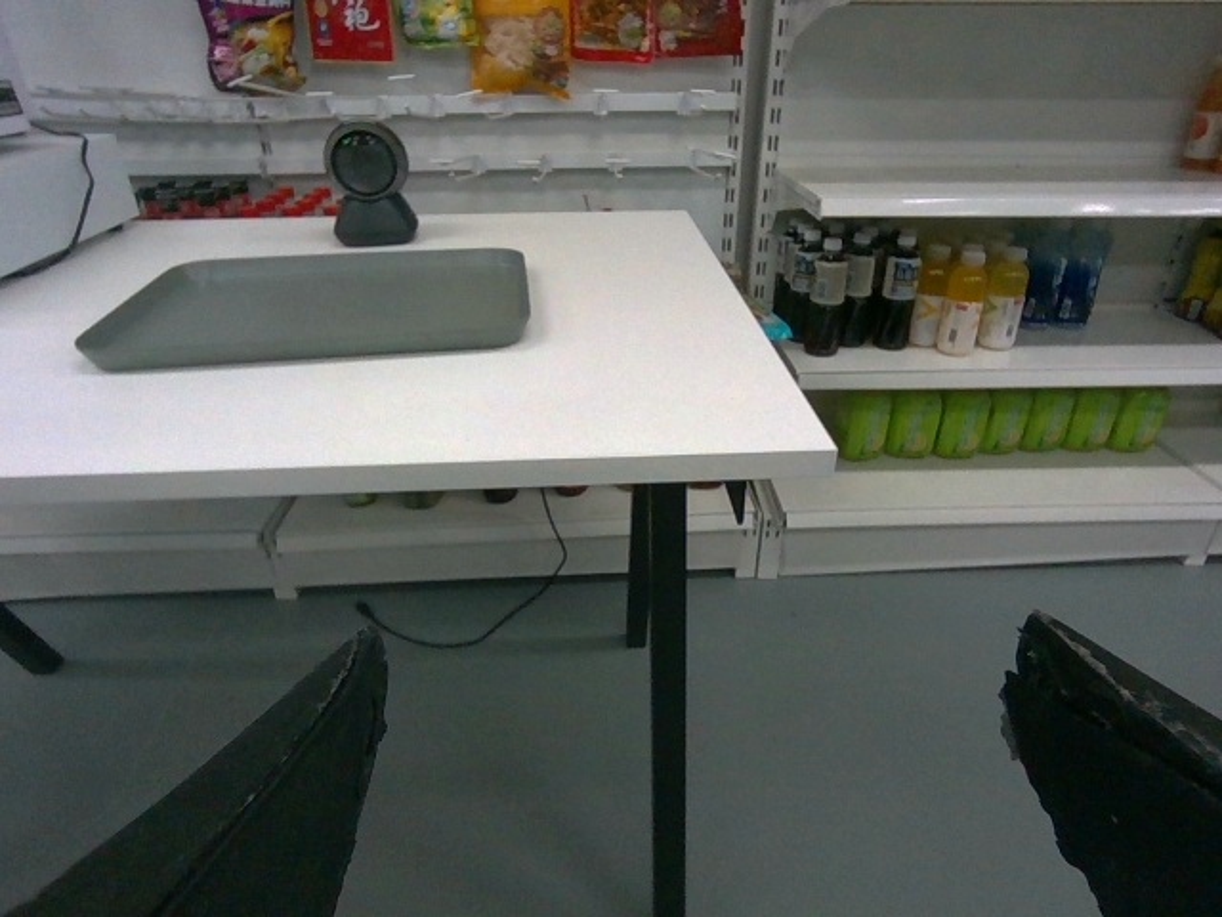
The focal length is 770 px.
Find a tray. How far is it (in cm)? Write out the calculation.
Location: (176, 319)
Edge pixels: (100, 319), (527, 293)
Apparent size = √((527 - 100)² + (319 - 293)²) = 428 px
Actual size ≈ 37.1 cm
Depth = focal length · actual size / apparent size = 770 · 37.1 / 428 = 66.7 cm
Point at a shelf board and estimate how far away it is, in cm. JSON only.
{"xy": [1079, 358], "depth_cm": 144.9}
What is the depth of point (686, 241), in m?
0.944
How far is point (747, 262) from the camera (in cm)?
164.9
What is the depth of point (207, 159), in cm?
147.3
